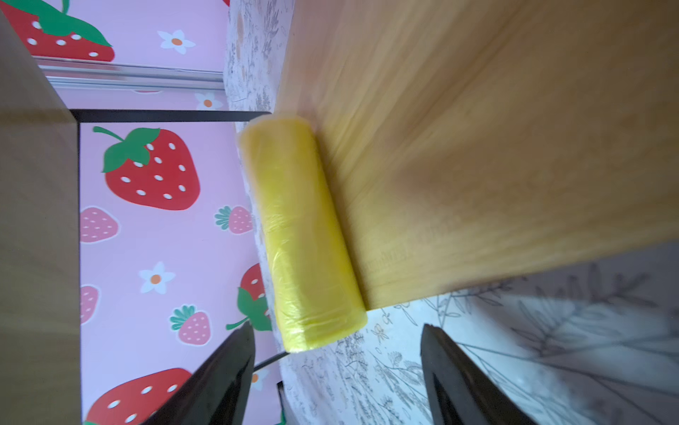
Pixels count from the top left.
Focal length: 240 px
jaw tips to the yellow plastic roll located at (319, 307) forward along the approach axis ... 0.04 meters
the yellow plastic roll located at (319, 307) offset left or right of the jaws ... 0.01 meters left
